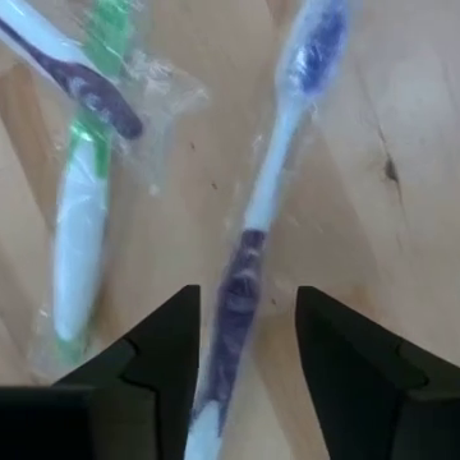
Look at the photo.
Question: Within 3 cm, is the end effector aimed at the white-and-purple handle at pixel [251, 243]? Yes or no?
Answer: Yes.

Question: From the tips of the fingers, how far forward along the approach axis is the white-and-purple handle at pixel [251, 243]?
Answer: Estimated 0.015 m.

